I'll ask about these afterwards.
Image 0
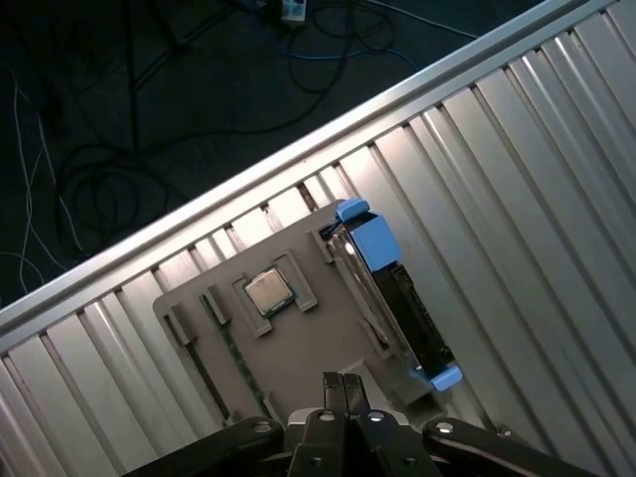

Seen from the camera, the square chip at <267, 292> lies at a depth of 35.3 centimetres.
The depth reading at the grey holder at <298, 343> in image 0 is 36.3 centimetres.
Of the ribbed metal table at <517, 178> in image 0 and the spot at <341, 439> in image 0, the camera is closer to the spot at <341, 439> in image 0.
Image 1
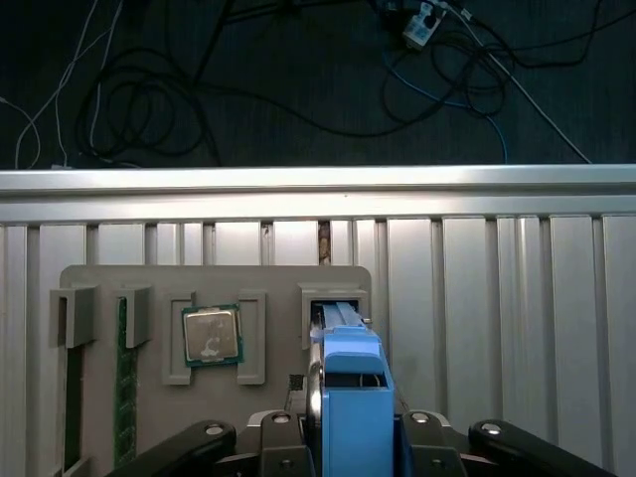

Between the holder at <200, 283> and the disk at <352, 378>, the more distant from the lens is the holder.
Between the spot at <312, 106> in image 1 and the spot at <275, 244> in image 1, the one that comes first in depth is the spot at <275, 244> in image 1.
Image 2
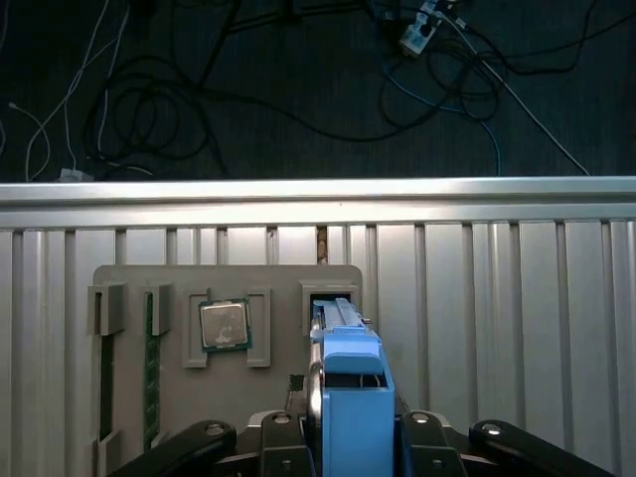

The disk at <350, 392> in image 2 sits 11.2 centimetres from the camera.
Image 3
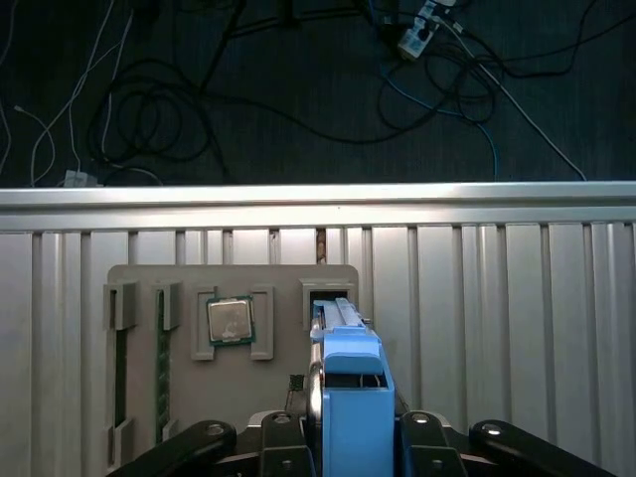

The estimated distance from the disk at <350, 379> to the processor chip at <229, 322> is 20.9 centimetres.
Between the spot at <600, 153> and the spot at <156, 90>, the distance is 140.6 centimetres.
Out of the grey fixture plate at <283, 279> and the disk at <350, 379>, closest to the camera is the disk.
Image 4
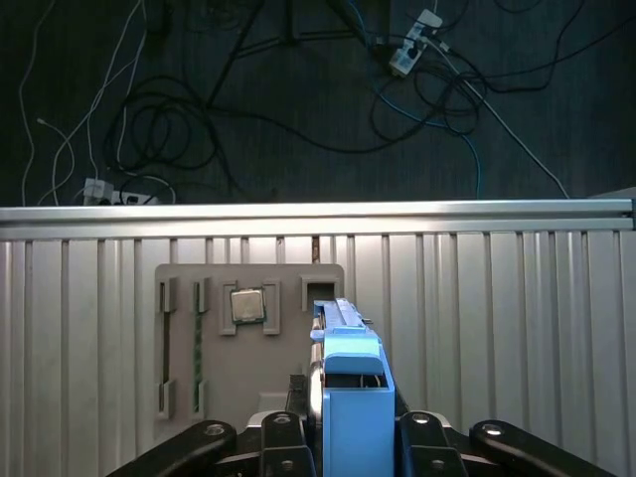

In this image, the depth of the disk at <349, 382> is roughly 11.8 centimetres.
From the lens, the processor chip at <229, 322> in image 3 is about 31.2 centimetres away.
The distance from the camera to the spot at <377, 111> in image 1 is 115.1 centimetres.
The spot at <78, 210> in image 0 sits 121.1 centimetres from the camera.
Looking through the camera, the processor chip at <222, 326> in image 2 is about 28.9 centimetres away.
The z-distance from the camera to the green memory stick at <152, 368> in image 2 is 28.4 centimetres.
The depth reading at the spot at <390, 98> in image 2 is 119.7 centimetres.
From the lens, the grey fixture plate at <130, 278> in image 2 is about 30.0 centimetres away.
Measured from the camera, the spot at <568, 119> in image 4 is 135.3 centimetres away.
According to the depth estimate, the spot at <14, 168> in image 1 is 110.7 centimetres from the camera.
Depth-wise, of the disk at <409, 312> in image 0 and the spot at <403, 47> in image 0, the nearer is the disk at <409, 312> in image 0.
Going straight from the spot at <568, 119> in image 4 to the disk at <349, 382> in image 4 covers 157.9 centimetres.
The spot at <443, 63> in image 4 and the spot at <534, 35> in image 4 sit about 34.1 centimetres from each other.
